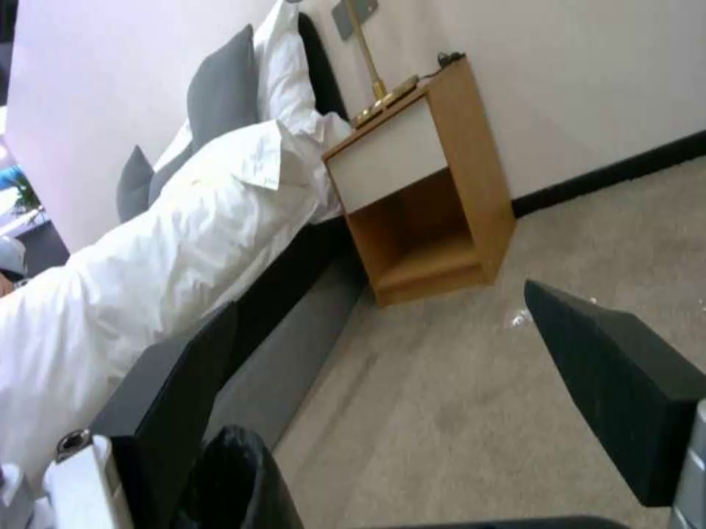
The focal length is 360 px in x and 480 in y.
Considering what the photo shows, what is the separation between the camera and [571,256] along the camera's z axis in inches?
34.63

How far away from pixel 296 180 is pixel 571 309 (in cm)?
95.8

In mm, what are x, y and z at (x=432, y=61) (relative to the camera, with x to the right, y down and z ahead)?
(259, -488, 1176)

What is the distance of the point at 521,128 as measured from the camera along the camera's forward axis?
3.612 feet

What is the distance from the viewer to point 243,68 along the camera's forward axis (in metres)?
1.241

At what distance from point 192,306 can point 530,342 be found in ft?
2.388

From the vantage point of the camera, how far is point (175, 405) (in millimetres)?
87

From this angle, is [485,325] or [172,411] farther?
[485,325]

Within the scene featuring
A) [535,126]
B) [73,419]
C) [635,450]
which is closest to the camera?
[635,450]

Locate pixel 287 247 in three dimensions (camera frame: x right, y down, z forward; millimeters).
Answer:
(-198, -31, 1100)

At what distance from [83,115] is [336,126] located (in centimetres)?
220.1

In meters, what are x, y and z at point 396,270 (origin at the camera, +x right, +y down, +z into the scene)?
(0.148, 0.025, 1.236)

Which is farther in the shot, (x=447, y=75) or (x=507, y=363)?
(x=447, y=75)

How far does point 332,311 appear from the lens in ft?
4.125

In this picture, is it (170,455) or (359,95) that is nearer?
(170,455)

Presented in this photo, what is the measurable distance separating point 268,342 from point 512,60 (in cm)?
92.4

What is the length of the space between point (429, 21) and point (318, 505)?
106.7 centimetres

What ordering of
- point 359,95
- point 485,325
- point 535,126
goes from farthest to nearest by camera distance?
point 359,95, point 535,126, point 485,325

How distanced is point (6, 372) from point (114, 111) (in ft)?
6.960

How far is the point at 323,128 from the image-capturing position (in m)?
1.289

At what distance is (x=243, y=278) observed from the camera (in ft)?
3.005

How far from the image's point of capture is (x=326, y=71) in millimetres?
1377

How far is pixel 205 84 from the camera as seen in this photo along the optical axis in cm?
130.1
